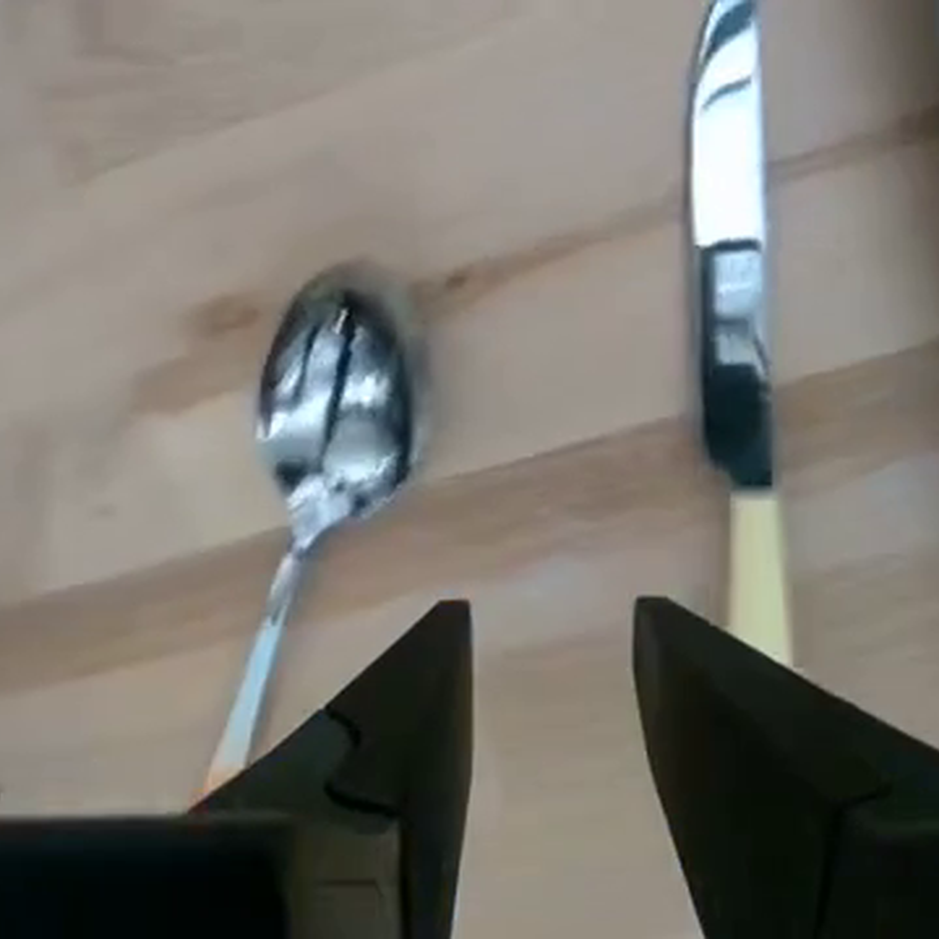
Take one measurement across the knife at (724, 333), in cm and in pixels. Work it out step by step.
True span ≈ 1.6 cm
Edge pixels: (698, 335), (768, 331)
Span in the image = √((768 - 698)² + (335 - 331)²) = 70 px
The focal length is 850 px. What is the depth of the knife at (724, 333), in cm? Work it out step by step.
Distance from the camera = focal length × true span / span in the image = 850 × 1.6 / 70 = 19.4 cm
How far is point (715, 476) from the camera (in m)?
0.203
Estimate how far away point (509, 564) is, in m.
0.217
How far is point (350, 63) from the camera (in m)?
0.193
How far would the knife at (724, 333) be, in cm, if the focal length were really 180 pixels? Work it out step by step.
Distance from the camera = focal length × true span / span in the image = 180 × 1.6 / 70 = 4.1 cm
